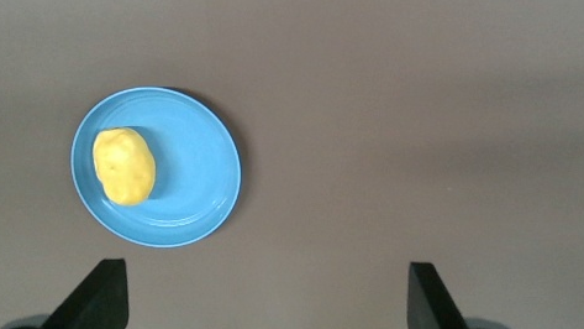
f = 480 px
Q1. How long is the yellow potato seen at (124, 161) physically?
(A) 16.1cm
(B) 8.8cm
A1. B

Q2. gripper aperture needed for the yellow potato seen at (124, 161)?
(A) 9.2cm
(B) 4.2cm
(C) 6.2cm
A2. C

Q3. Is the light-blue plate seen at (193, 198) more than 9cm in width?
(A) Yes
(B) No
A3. A

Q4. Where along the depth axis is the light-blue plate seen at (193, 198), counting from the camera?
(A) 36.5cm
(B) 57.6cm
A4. B

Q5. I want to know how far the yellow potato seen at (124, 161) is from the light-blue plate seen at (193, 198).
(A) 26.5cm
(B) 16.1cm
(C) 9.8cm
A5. C

